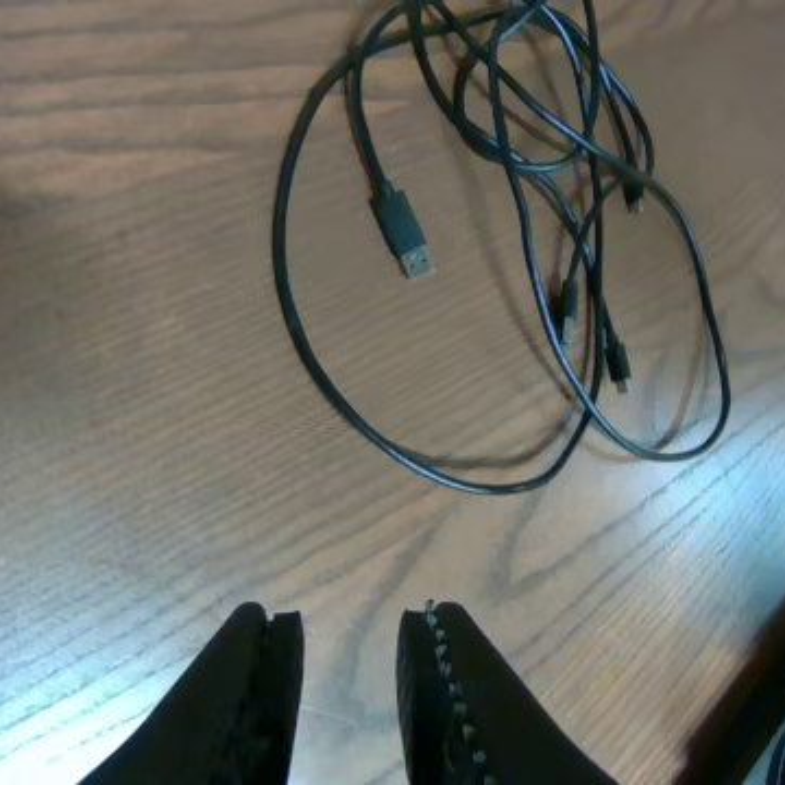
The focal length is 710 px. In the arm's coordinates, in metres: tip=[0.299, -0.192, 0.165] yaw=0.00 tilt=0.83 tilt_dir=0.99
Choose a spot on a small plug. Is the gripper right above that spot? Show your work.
Small plug: pixel (402, 232)
Where the gripper would land: (82, 578)
Offset right in the picture ~ 0.124 m
Offset up in the picture ~ 0.152 m
Picture right, in the arm's axes = (cos(yaw), sin(yaw)) = (cos(0.00), sin(0.00)) = (1.000, 0.000)
Picture up, in the arm's axes = (-sin(yaw), cos(yaw)) = (0.000, 1.000)
Move = offset right * picture right + offset up * picture up = 0.124 * (1.000, 0.000) + 0.152 * (0.000, 1.000) = (0.124, 0.152) m
Target = tip + move = (0.299, -0.192) + (0.124, 0.152) = (0.423, -0.040) m
Distance to move = sqrt(0.124**2 + 0.152**2) = 0.196 m
Lined up (within 0.02 m)? 0.196 >= 0.02, so no
